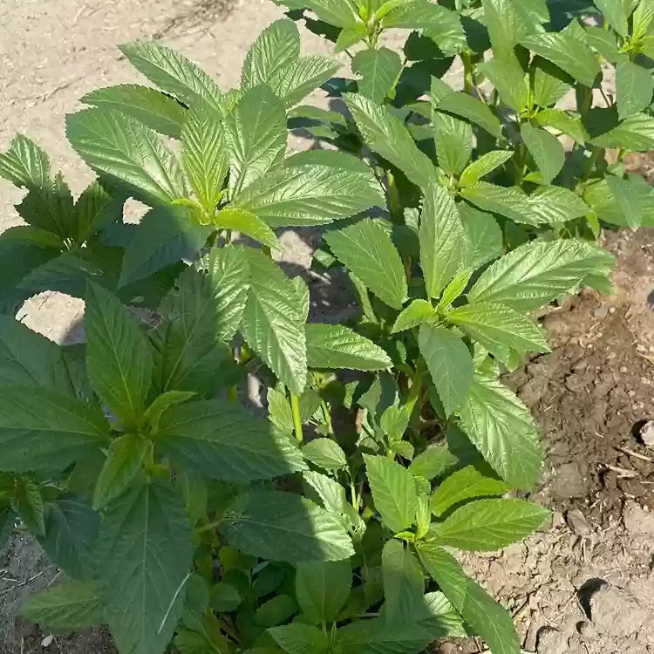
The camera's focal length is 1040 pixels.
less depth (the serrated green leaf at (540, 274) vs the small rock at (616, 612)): serrated green leaf
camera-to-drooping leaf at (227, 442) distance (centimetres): 58.7
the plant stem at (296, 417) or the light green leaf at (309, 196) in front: light green leaf
